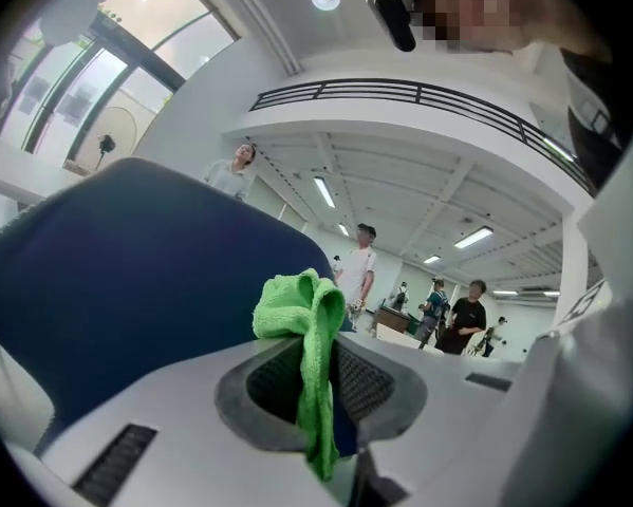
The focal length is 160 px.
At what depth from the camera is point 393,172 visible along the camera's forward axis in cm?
231.6

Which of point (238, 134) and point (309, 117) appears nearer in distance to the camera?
point (309, 117)

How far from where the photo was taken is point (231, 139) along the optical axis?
2.616 m

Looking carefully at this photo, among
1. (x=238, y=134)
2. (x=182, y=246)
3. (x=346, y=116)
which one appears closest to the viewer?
(x=182, y=246)

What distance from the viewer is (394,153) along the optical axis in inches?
75.88

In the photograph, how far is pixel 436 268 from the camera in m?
4.607

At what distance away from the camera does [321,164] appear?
292.8 cm

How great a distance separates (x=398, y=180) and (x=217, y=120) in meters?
3.486

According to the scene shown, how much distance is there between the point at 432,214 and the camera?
2654 millimetres

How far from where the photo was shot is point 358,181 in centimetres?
274.7

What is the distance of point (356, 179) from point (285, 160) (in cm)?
166.1

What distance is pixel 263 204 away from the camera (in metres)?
4.215

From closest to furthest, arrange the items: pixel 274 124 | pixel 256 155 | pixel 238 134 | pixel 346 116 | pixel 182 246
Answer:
pixel 182 246
pixel 346 116
pixel 274 124
pixel 238 134
pixel 256 155

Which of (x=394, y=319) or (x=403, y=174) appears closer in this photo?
(x=403, y=174)

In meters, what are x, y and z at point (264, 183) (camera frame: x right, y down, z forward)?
(-1.369, -1.880, 3.938)

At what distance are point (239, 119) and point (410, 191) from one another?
3.398 m

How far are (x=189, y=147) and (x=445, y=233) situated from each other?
5602 millimetres

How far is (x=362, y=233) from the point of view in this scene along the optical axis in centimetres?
186.1

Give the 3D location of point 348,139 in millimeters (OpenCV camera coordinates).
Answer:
(471, -1666, 2042)

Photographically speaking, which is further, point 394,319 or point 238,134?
point 394,319

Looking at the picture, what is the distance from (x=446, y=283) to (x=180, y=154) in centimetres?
796.9

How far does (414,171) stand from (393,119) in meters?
1.045

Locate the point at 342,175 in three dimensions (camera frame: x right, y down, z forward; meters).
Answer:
(0.506, -1.478, 2.850)
